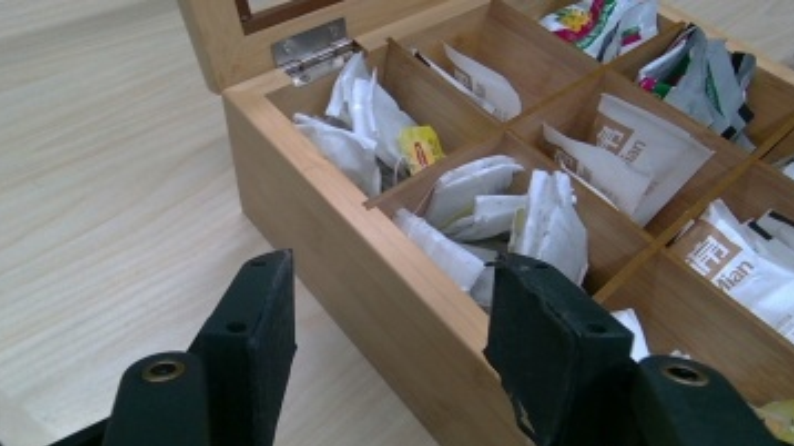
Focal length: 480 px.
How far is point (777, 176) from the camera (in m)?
0.183
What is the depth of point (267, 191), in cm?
20.8
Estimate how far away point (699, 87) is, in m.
0.209
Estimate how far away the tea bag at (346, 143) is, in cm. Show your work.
Physical span ~ 1.3 cm
Edges: (332, 160), (356, 134)
Span in pixels = sqrt((356 - 332)**2 + (160 - 134)**2) = 35 px
Distance = focal length * physical span / span in pixels = 480 * 1.3 / 35 = 17.8 cm
